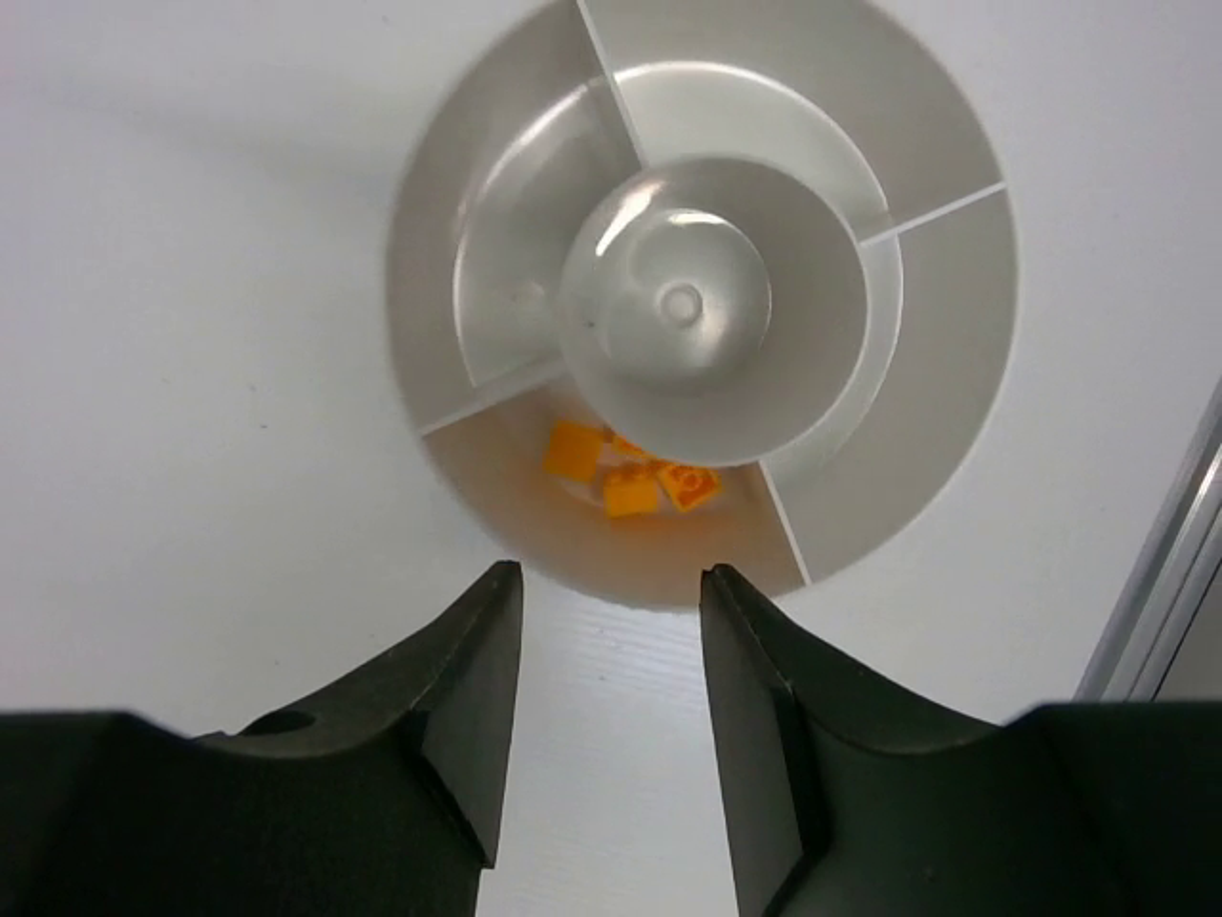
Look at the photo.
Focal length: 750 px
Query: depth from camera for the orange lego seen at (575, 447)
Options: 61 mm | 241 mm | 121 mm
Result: 241 mm
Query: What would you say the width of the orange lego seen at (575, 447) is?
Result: 17 mm
